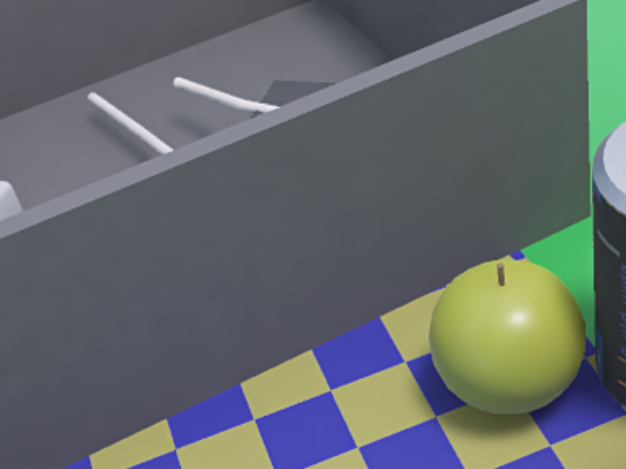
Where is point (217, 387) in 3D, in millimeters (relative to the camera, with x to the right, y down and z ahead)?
(-42, 67, 487)

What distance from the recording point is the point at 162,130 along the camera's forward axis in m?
0.655

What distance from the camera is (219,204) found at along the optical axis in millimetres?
435

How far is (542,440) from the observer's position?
436 mm

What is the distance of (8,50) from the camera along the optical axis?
675 mm

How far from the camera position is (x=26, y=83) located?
69.1cm

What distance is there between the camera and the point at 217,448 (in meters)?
0.466

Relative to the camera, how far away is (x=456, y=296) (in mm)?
430

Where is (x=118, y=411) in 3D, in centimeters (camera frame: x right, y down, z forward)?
(-8.2, 7.5, 47.0)

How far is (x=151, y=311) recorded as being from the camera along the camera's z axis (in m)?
0.449

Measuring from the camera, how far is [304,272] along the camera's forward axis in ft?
1.552
